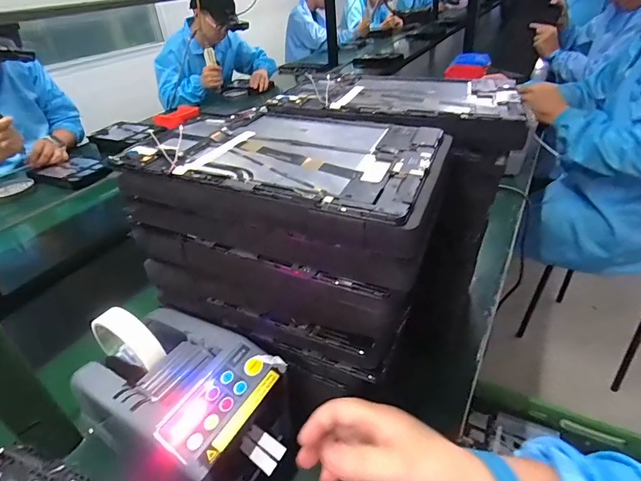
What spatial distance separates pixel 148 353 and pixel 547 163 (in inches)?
51.31

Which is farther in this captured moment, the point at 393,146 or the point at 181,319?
the point at 181,319

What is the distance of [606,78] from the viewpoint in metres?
1.474

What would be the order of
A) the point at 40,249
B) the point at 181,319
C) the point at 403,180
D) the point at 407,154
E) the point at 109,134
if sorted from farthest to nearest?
1. the point at 109,134
2. the point at 40,249
3. the point at 181,319
4. the point at 407,154
5. the point at 403,180

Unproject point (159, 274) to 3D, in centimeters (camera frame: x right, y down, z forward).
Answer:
(-16.2, 3.4, 37.1)

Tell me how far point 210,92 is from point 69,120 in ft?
2.193

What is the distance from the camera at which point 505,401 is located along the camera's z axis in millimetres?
964

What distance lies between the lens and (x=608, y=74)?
1489 millimetres

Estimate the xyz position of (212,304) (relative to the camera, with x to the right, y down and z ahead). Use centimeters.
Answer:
(-10.5, 6.2, 36.2)

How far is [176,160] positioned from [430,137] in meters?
0.203

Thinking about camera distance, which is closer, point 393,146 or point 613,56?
point 393,146

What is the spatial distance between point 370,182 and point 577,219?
1.181 meters

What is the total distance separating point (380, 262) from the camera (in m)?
0.239

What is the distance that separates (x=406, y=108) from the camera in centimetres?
36.9

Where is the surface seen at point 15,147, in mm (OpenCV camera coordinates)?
(-909, -278, 1075)

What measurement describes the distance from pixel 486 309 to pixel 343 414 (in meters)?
0.349

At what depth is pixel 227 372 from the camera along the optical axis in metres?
0.311

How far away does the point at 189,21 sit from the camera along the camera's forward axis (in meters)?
1.907

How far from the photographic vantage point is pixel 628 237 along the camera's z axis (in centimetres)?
112.8

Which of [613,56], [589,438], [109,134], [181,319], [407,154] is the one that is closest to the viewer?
[407,154]

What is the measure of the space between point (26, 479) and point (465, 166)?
0.400m

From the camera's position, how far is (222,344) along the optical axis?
1.089ft

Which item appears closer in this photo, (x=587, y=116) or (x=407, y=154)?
(x=407, y=154)
